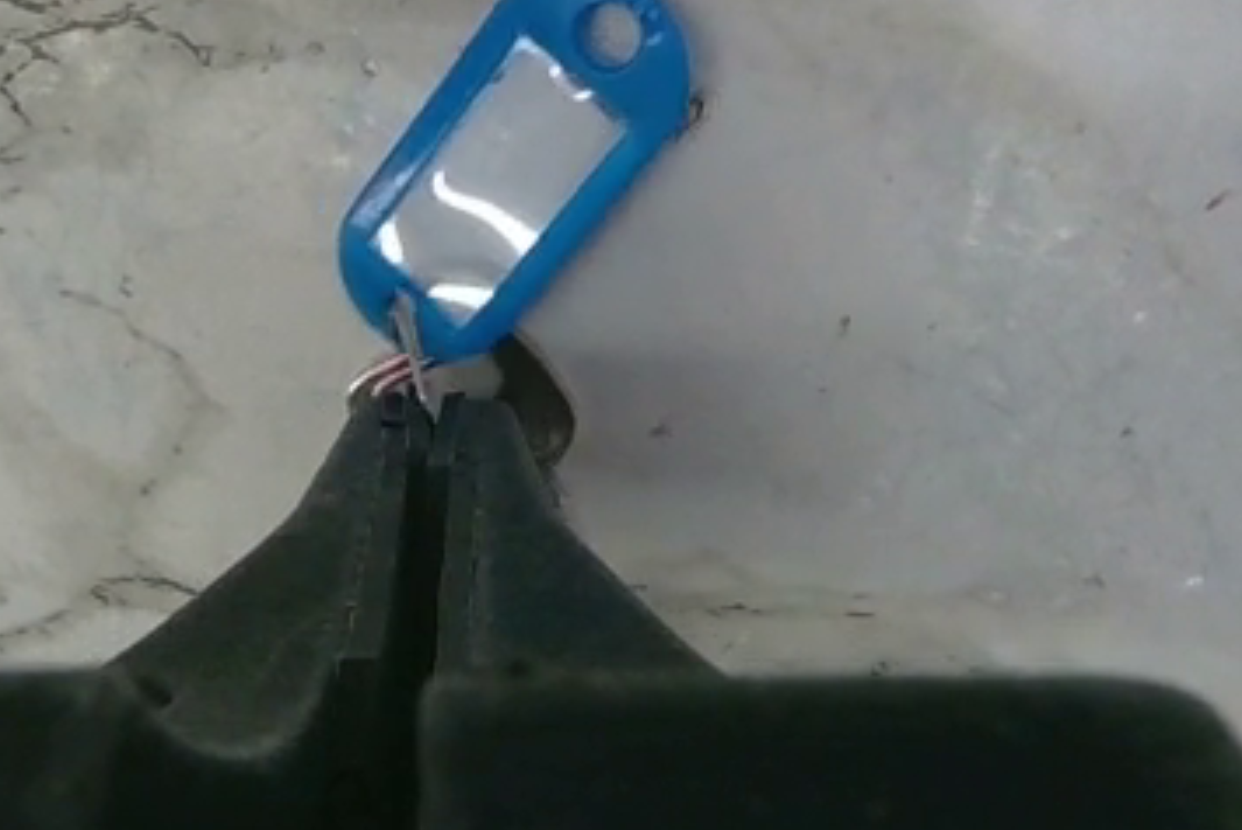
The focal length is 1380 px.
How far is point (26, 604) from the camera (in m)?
0.183
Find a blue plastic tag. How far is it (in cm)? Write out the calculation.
Location: (558, 103)
Edges: (434, 90), (598, 226)
Size in the image = √((598 - 434)² + (226 - 90)²) = 213 px
Actual size ≈ 2.2 cm
Distance = focal length × actual size / size in the image = 1380 × 2.2 / 213 = 14.3 cm
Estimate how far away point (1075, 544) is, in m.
0.152
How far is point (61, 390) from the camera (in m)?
0.168
